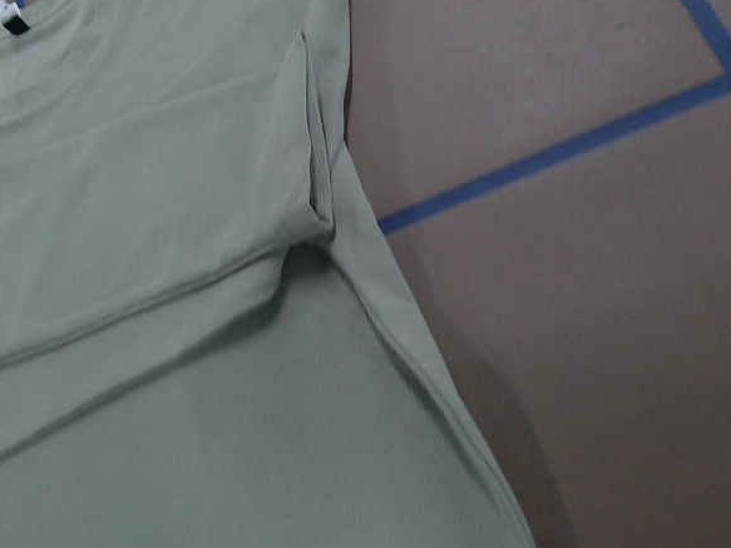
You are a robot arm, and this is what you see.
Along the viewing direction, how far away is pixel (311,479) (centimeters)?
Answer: 28
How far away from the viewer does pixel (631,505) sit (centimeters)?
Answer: 24
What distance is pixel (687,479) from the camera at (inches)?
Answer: 9
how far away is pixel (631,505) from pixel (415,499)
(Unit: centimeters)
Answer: 9
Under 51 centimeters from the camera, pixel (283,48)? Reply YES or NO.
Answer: YES
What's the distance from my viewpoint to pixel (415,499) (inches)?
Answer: 10
